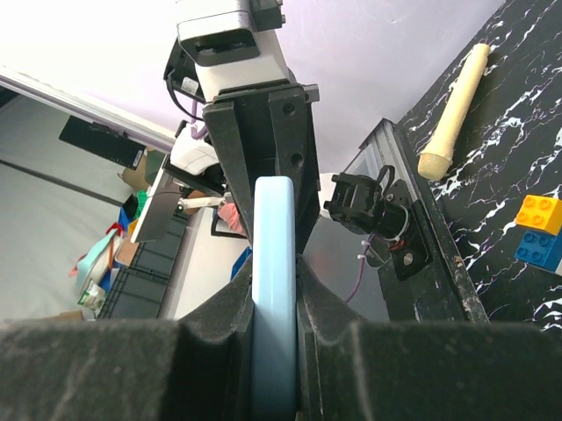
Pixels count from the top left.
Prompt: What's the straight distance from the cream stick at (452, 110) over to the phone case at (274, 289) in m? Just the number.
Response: 0.557

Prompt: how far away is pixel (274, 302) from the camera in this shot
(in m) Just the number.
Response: 0.092

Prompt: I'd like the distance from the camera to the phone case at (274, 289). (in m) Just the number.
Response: 0.094

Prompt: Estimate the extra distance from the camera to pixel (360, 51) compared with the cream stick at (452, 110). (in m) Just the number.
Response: 0.150

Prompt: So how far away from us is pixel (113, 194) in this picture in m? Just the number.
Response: 3.108

